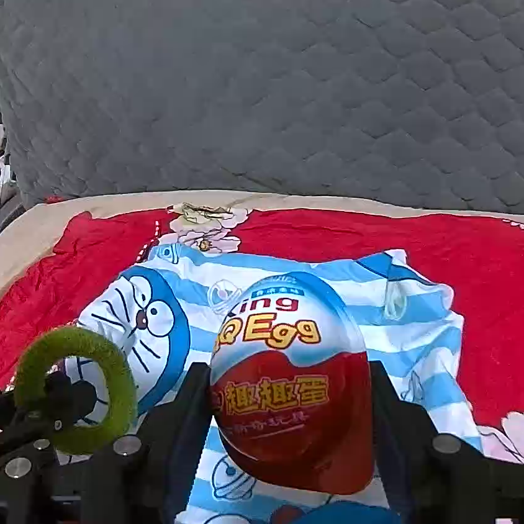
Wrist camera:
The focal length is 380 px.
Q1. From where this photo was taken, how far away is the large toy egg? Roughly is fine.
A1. 9 cm.

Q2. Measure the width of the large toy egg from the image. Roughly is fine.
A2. 4 cm.

